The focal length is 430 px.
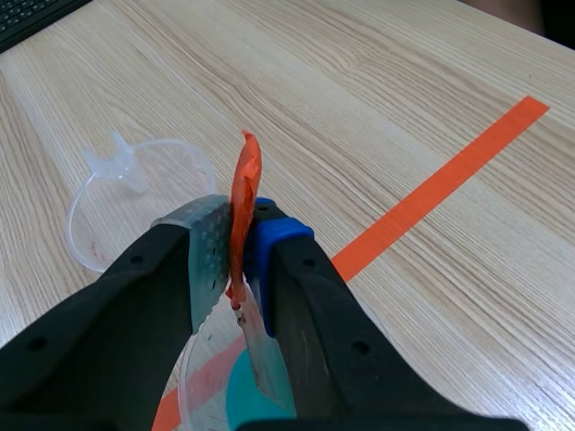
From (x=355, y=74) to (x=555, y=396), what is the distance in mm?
287

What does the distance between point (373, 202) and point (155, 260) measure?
9.80 inches

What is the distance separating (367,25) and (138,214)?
285mm

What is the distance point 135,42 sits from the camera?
0.48m

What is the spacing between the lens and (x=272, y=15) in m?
0.46

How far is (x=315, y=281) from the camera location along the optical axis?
8.3 cm

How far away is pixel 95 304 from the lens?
7.2 cm

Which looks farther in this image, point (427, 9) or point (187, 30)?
point (187, 30)

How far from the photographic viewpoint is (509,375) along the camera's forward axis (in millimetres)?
246

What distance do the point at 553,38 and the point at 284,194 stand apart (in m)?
0.37

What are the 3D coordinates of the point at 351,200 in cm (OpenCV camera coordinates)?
(4.8, -1.2, 32.3)

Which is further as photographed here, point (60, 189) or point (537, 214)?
point (60, 189)

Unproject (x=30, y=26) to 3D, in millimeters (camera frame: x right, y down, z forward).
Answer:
(-333, -245, 530)

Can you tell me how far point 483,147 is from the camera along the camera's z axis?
0.32 meters

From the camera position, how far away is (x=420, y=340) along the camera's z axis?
0.27 meters

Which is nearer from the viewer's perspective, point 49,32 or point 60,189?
point 60,189

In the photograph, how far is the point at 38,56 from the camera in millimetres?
509

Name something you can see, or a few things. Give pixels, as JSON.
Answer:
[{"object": "beaker", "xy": [208, 393]}]
